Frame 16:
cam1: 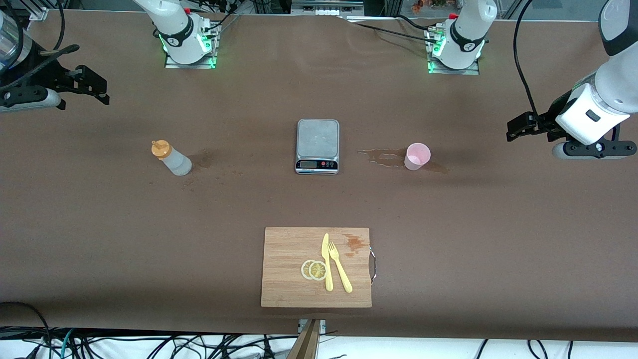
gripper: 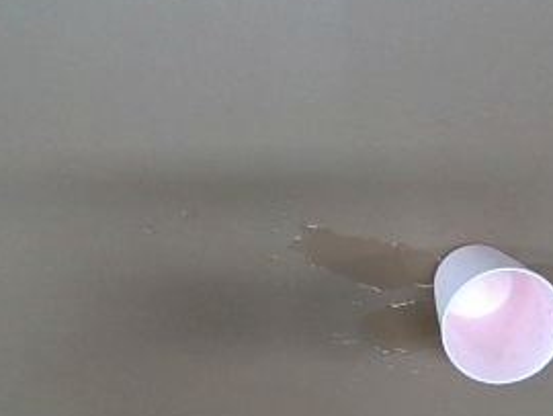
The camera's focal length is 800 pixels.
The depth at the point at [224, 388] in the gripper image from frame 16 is 0.584 m.
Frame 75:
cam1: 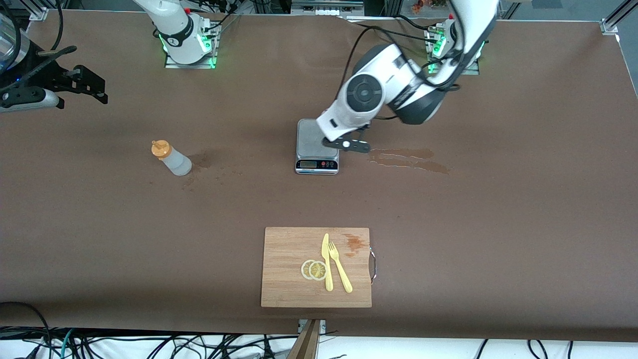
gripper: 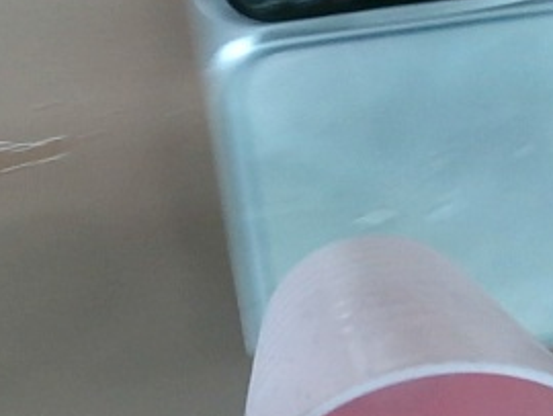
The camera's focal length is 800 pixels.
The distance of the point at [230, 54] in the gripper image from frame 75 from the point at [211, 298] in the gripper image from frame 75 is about 0.119 m.
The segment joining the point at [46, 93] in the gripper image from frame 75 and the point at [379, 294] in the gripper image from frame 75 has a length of 0.189 m.
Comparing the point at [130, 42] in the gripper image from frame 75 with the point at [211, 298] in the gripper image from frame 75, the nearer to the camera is the point at [130, 42] in the gripper image from frame 75.
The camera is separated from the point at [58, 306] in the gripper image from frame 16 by 0.568 m.
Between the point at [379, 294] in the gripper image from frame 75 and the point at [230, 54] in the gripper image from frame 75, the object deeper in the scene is the point at [230, 54] in the gripper image from frame 75.
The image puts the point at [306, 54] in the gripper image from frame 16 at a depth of 0.525 m.
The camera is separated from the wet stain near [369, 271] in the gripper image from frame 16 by 0.563 m.
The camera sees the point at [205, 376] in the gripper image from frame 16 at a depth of 0.582 m.
